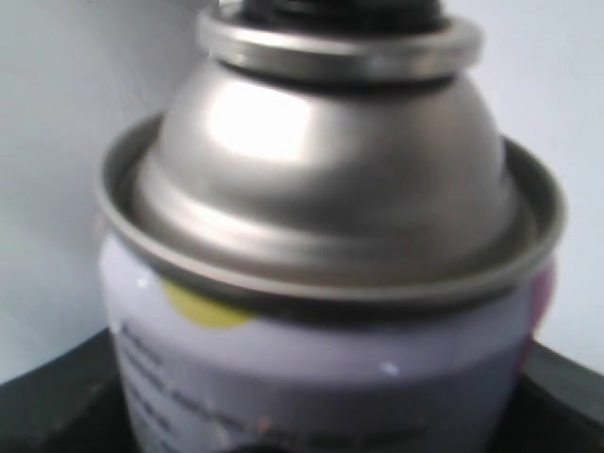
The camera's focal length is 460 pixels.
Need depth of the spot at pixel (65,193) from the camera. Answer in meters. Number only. 0.484
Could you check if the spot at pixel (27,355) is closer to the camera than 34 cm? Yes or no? No
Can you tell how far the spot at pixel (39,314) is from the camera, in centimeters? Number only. 50.5
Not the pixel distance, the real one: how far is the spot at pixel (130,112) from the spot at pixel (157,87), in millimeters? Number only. 39
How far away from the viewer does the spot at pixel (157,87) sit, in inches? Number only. 19.5
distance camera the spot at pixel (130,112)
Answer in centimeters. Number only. 49.1
